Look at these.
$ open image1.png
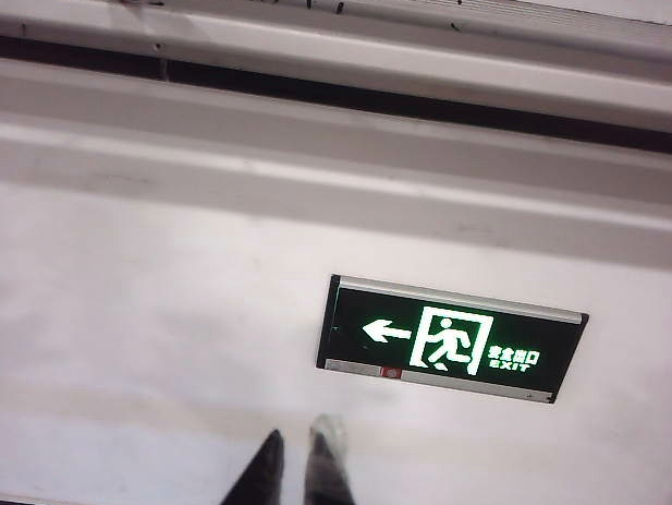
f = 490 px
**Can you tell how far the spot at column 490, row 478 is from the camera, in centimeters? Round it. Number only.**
88

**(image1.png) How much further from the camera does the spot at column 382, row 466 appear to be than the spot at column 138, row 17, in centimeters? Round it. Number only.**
59

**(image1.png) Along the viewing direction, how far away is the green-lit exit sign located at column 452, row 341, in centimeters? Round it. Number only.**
76

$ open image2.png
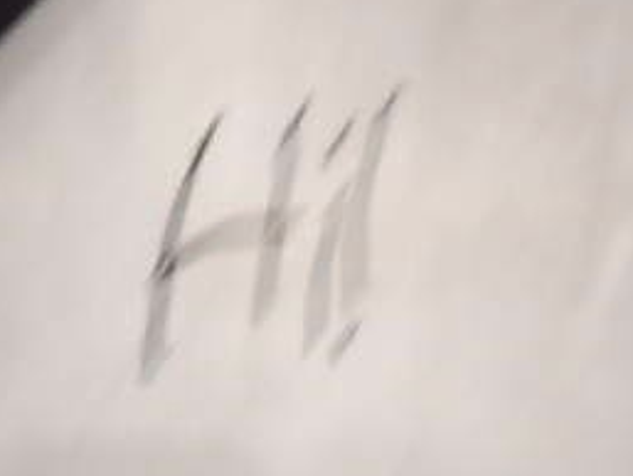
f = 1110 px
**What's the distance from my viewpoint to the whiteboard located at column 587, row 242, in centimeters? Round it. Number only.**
50

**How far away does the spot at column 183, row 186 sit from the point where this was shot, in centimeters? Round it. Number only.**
36

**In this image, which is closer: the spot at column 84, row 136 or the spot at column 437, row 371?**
spot at column 84, row 136

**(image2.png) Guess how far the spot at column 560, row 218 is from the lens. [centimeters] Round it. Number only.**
49

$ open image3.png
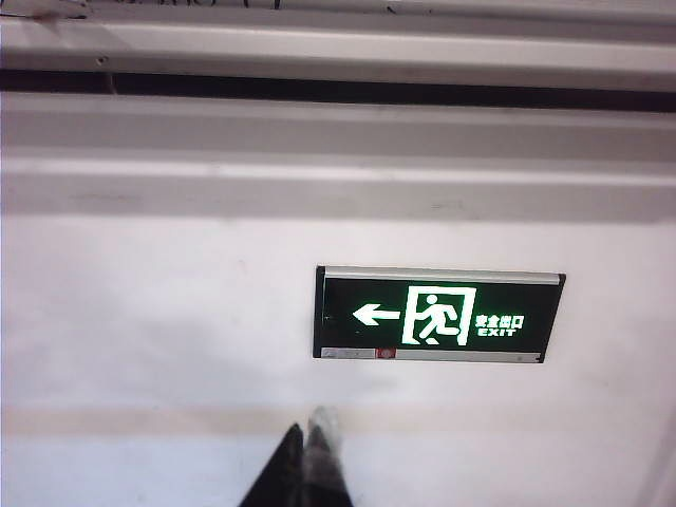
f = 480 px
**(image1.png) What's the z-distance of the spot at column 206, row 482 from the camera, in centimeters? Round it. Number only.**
90

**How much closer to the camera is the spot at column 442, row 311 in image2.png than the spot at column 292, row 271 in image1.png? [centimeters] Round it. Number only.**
27

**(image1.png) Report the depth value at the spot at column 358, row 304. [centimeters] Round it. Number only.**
74

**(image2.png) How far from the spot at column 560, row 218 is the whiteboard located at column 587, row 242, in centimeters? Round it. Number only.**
3

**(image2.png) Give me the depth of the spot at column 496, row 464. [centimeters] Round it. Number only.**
50

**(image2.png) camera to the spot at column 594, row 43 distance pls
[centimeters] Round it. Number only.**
47

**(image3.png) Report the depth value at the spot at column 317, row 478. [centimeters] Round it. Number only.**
8

